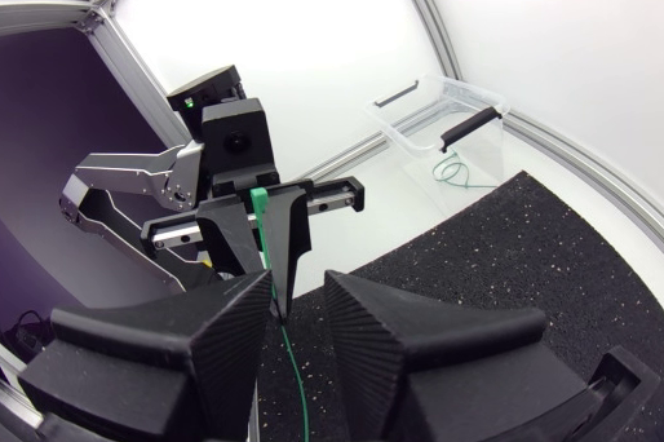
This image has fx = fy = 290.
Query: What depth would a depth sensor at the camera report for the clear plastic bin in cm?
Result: 74.9
